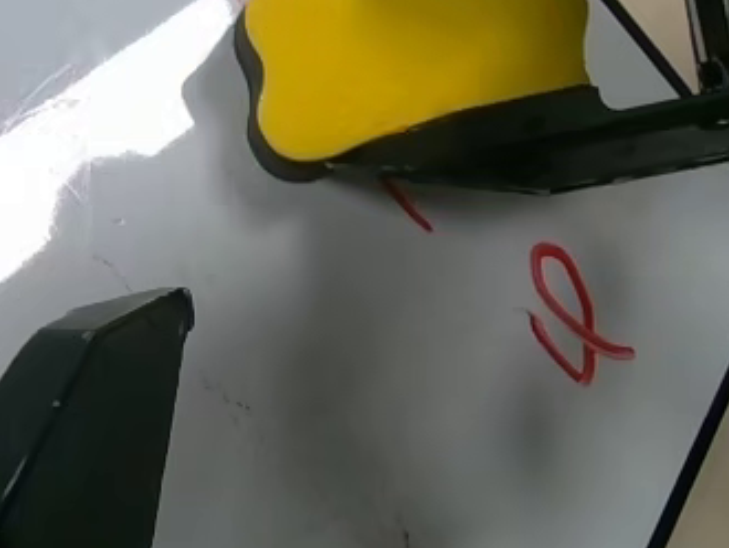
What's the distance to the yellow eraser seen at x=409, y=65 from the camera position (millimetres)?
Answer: ~155 mm
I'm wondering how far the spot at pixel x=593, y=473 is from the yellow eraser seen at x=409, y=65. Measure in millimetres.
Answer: ~97 mm
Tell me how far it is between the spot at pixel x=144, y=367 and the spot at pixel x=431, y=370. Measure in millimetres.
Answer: ~94 mm
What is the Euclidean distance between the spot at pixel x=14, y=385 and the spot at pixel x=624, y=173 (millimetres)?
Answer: ~112 mm
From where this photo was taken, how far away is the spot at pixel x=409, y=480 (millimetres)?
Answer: ~169 mm
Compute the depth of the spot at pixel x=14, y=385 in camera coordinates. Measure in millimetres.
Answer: ~73 mm
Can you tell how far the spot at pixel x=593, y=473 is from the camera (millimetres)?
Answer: ~189 mm
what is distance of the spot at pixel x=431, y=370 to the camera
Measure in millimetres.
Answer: ~176 mm
